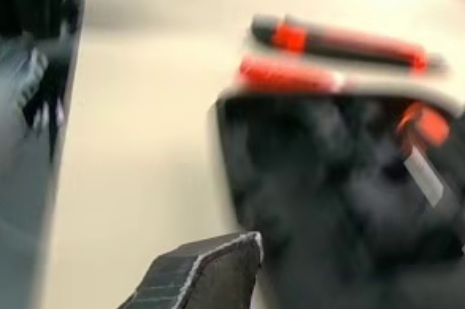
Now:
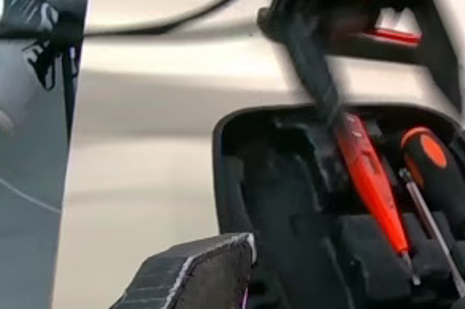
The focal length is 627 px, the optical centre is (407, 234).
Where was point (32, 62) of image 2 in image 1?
[21, 106]
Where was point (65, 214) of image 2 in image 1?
[65, 183]
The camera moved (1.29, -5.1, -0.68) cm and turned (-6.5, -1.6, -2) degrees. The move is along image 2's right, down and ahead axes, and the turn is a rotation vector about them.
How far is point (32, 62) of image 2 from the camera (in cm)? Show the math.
In image 1: (21, 106)
Lens distortion: too large to triangulate
Depth by eye ≈ 84.1 cm
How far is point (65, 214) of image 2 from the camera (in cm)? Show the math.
In image 1: (65, 183)
Lens distortion: small
Corrected for the turn = (65, 183) rotated by (6.5, 1.6, 2) degrees = (85, 100)
Disparity in y = 100 - 214 = -114 px
Pixels from centre = 100 - 234 = -134 px
Depth = (focal length · move down - pixels from centre · move ahead) / disparity = (627 · (-5.1) - (-134) · (-0.68)) / (-114) = (-3197.7 - 91.12) / (-114) = -3288.82 / (-114) = 28.8 cm
